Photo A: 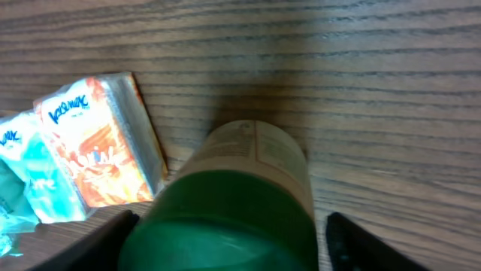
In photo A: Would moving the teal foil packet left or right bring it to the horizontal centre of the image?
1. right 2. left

1.

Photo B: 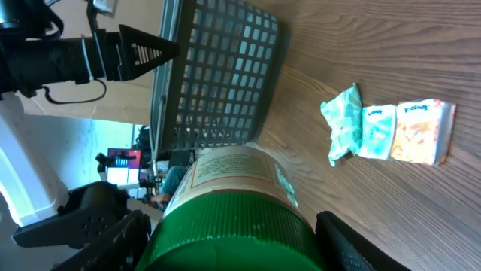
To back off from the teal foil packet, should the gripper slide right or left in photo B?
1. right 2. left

2.

